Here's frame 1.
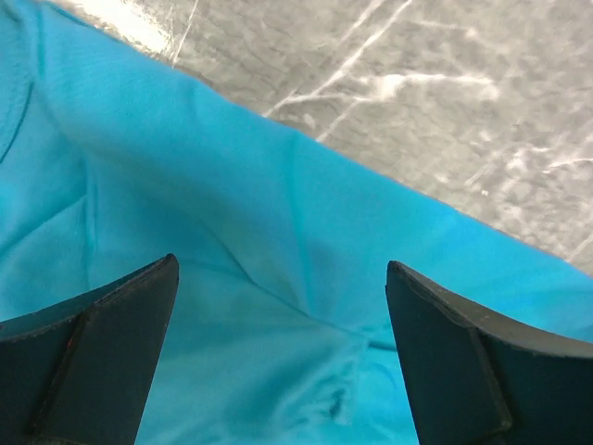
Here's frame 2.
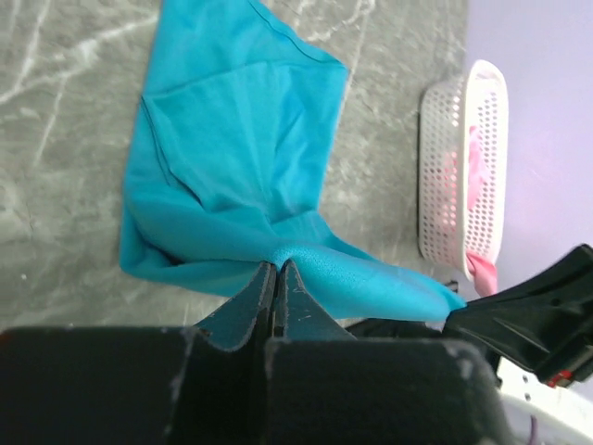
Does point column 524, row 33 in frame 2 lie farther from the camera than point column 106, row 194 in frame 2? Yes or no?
Yes
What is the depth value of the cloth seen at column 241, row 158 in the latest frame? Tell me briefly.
I'd say 12.5 inches.
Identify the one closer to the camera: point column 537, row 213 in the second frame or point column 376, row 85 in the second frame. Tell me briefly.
Point column 376, row 85 in the second frame, it seems.
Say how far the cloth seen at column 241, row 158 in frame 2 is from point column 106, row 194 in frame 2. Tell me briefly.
Around 4.5 inches.
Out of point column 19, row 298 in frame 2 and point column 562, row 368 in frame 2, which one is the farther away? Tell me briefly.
Point column 562, row 368 in frame 2 is deeper.
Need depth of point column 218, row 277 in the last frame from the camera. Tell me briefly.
Looks like 8.1 inches.
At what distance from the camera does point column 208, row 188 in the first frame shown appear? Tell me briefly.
About 6.9 inches from the camera.
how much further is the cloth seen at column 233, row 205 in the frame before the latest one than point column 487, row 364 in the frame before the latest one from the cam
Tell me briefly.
4.4 inches behind.
